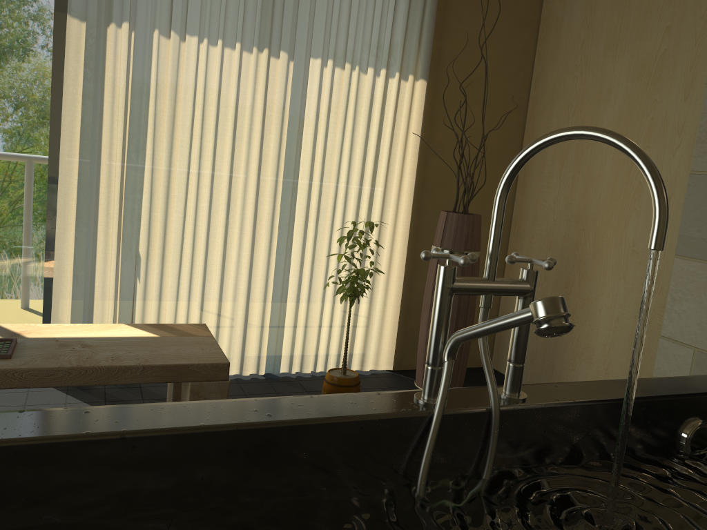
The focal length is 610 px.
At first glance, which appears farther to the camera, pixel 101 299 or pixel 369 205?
pixel 369 205

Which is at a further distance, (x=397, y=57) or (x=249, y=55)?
(x=397, y=57)

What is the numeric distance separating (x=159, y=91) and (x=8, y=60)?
66 centimetres

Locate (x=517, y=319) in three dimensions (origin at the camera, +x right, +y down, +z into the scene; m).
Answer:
(0.23, 0.09, 0.85)

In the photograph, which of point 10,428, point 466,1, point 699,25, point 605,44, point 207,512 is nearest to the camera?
point 10,428

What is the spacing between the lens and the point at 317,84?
3038 millimetres

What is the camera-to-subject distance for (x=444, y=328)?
0.97 metres

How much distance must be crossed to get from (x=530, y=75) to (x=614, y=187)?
95cm

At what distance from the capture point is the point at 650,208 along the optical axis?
9.07 ft

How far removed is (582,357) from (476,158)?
1.18 meters

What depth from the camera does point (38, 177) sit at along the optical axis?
281cm

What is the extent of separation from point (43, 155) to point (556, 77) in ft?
8.68

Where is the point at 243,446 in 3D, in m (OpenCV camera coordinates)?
(-0.15, 0.26, 0.84)

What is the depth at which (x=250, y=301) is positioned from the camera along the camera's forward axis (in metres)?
3.07

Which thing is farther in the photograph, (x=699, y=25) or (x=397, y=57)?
(x=397, y=57)

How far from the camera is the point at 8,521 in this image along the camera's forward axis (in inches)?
29.0

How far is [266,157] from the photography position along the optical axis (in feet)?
9.77

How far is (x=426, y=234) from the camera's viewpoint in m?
3.46

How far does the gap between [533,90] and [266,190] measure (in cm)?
169

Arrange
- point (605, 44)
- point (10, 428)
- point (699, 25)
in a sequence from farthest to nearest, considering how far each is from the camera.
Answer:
point (605, 44)
point (699, 25)
point (10, 428)

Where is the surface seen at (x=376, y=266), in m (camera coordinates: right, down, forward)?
(0.13, 0.06, 3.32)

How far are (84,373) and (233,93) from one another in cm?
150

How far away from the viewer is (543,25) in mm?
3478
